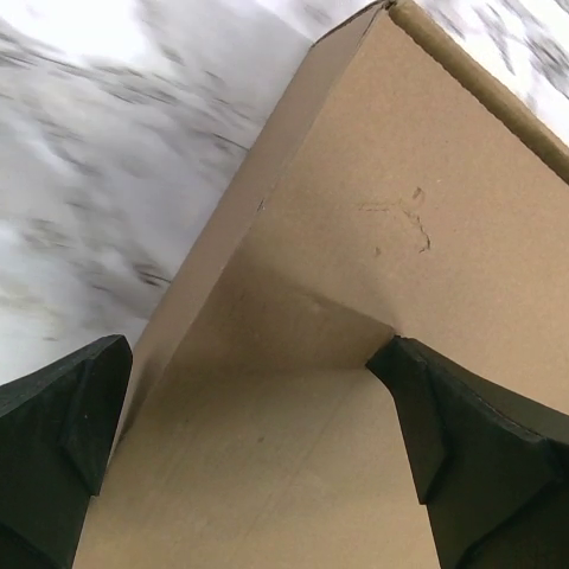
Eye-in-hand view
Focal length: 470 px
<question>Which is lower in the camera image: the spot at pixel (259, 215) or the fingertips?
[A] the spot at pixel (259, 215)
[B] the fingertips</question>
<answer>[B]</answer>
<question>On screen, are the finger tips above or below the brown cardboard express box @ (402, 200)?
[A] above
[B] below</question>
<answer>[B]</answer>
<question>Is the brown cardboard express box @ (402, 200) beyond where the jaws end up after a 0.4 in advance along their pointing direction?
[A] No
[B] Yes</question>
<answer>[B]</answer>
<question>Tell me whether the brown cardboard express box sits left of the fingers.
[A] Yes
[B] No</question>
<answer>[B]</answer>
